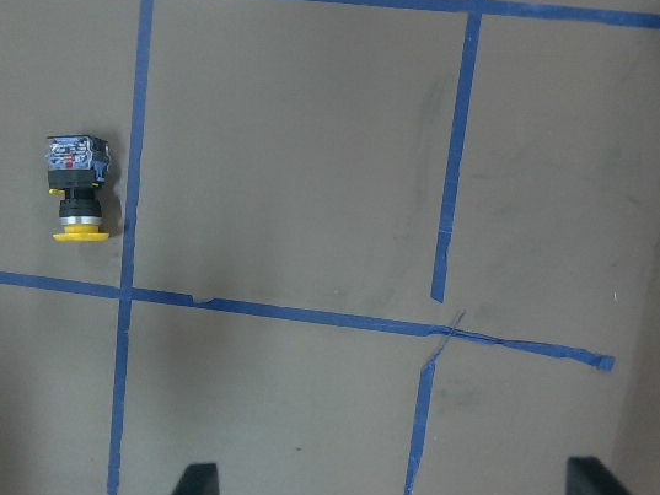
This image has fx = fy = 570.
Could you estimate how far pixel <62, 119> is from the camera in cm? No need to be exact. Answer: about 45 cm
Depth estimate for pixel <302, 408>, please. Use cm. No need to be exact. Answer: about 44 cm
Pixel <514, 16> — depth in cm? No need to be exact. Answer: about 40 cm
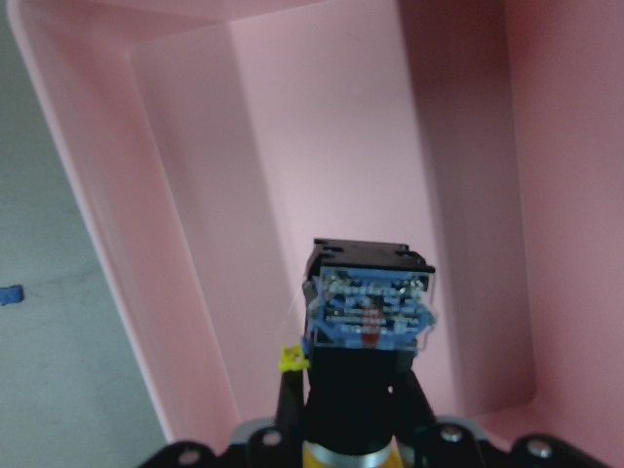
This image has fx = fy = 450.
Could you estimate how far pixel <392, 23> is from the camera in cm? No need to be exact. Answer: about 27 cm
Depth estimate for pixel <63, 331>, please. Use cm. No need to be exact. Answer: about 30 cm
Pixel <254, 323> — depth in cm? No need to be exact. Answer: about 30 cm
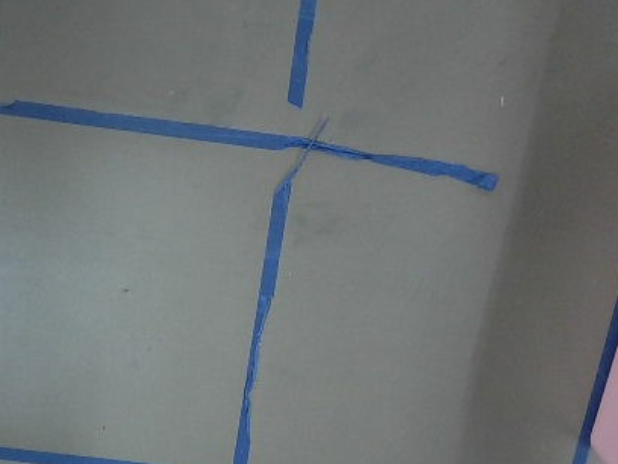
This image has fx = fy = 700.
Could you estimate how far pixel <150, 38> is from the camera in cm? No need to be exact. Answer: about 42 cm
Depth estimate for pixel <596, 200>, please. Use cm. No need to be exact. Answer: about 47 cm
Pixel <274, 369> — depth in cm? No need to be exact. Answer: about 47 cm
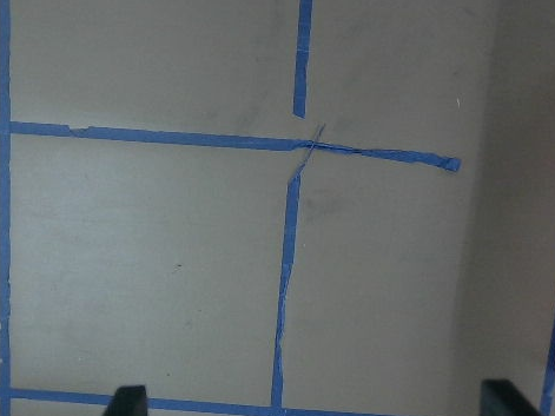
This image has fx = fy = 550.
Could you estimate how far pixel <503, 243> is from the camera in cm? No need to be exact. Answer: about 46 cm
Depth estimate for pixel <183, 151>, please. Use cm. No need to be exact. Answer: about 45 cm
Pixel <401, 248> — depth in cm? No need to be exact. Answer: about 46 cm
